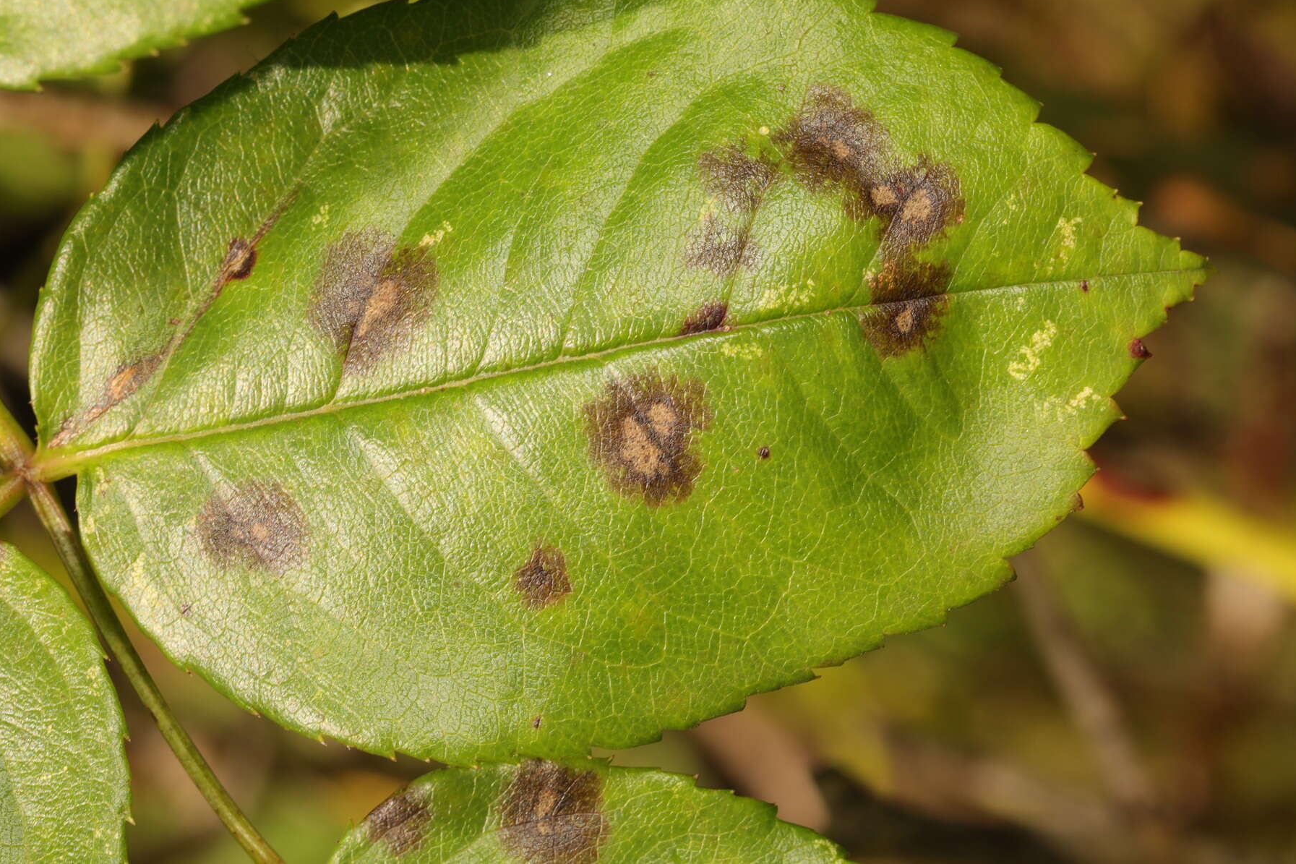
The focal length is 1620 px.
point-to-point distance the black spot lesion at (373, 296)–the leaf midrib at (92, 455) - 1.4 cm.
measured depth of pixel (282, 231) - 7.0 cm.
camera depth of the green leaflet at (583, 351) - 6.9 cm.
camera-to-black spot lesion at (373, 296) distance - 7.0 cm.
the leaf midrib at (92, 455) camera depth - 7.1 cm.
distance camera to pixel (982, 437) - 6.8 cm.
